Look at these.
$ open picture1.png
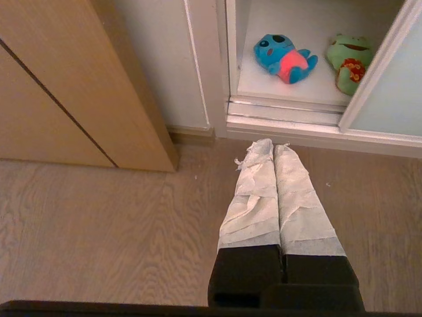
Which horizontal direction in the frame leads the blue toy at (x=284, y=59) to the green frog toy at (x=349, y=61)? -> right
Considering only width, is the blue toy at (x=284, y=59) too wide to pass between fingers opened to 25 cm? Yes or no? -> no
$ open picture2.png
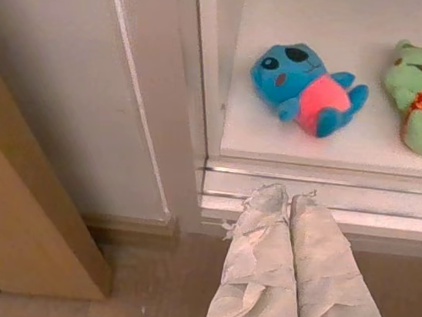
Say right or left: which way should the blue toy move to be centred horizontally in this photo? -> left
